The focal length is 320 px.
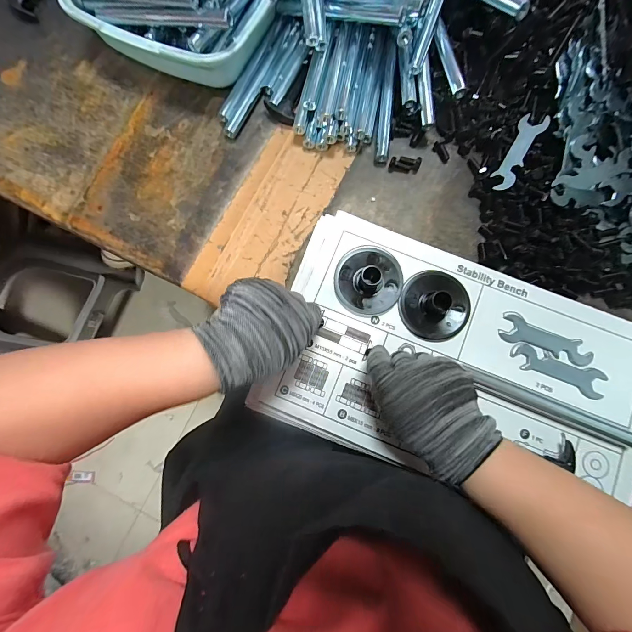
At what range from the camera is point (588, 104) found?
355 mm

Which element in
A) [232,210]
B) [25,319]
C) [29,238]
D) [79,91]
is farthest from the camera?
[25,319]

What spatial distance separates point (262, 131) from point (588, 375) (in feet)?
1.511

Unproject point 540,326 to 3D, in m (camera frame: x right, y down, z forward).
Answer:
(0.237, 0.011, 0.342)

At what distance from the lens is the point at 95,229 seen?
38.7 centimetres

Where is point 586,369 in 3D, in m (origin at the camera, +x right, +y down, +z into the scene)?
(0.280, 0.056, 0.336)

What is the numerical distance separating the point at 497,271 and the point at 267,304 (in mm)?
258

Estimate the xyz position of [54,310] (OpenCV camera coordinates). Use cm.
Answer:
(-94.2, -2.1, 117.2)

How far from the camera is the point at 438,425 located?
25.1cm

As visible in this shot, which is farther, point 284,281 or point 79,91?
point 79,91

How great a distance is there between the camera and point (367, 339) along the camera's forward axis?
34.1 centimetres

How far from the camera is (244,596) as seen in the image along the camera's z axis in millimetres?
149

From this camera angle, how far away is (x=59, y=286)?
1146 mm

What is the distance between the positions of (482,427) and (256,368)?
0.180 metres

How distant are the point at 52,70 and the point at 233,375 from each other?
1.678ft

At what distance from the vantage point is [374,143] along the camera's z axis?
394mm

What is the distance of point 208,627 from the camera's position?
0.434 feet

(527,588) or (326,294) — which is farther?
(326,294)

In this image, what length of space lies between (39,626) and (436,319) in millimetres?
336

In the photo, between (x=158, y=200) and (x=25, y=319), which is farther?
(x=25, y=319)

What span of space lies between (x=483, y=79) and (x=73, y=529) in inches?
60.35

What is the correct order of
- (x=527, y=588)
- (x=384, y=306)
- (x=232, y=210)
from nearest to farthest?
(x=527, y=588) → (x=384, y=306) → (x=232, y=210)

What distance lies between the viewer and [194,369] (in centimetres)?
23.3
